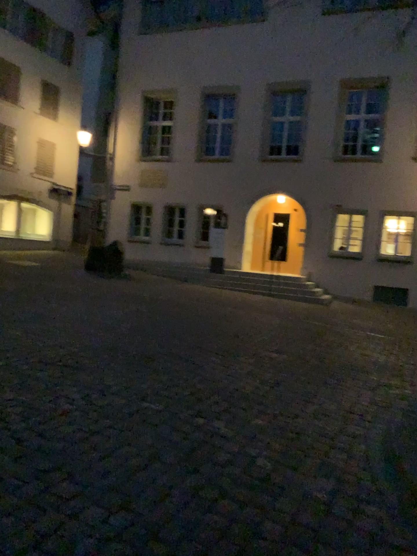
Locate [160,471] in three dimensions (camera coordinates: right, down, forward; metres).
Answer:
(-0.26, 1.12, 2.59)

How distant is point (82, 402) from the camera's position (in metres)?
3.52

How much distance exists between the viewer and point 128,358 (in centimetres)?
488

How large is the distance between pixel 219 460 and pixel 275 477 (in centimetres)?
36

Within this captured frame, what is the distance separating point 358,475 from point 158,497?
1.24 meters

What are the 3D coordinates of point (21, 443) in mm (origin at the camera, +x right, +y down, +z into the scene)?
(-1108, 1019, 2748)

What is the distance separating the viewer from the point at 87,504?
7.21 ft

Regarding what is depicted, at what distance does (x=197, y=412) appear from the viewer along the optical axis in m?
3.60

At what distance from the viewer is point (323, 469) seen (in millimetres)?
2834

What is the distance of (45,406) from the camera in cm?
335

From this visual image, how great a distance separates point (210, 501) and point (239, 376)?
8.00 feet

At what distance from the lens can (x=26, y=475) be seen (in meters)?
2.40

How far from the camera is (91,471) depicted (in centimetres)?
251

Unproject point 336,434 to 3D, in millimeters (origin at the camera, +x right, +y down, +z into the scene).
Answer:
(963, 1214, 3447)

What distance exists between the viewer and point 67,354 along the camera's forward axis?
474 cm
